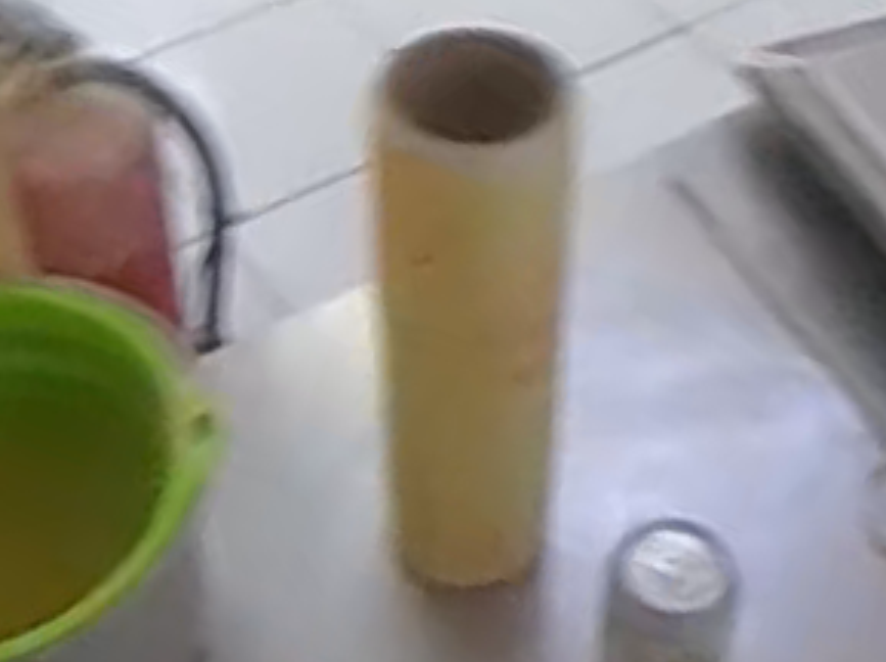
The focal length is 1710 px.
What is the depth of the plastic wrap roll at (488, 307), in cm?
81.3
